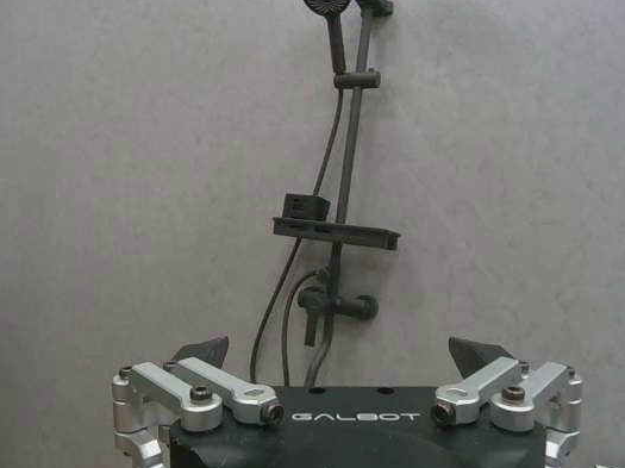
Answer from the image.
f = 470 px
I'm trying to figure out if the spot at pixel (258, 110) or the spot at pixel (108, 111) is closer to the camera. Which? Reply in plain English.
Depth-wise, of the spot at pixel (258, 110) and the spot at pixel (108, 111), the nearer is the spot at pixel (258, 110).

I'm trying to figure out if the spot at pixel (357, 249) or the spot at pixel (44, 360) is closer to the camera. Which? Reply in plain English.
Depth-wise, of the spot at pixel (357, 249) and the spot at pixel (44, 360), the nearer is the spot at pixel (357, 249).

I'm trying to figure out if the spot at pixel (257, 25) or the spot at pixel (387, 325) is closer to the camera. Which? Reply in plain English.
Depth-wise, of the spot at pixel (257, 25) and the spot at pixel (387, 325), the nearer is the spot at pixel (387, 325).

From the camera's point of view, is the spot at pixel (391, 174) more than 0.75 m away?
yes

